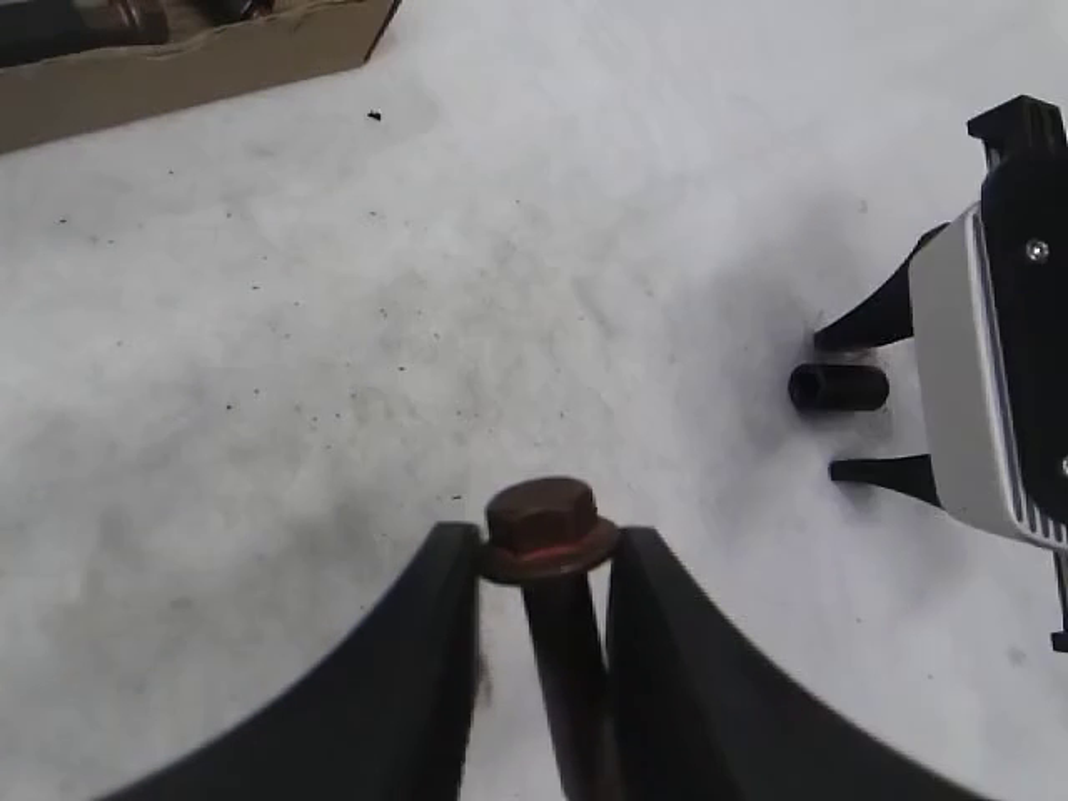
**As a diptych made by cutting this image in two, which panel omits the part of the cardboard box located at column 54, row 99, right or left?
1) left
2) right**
2

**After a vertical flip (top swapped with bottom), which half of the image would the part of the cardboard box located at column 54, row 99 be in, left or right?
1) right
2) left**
2

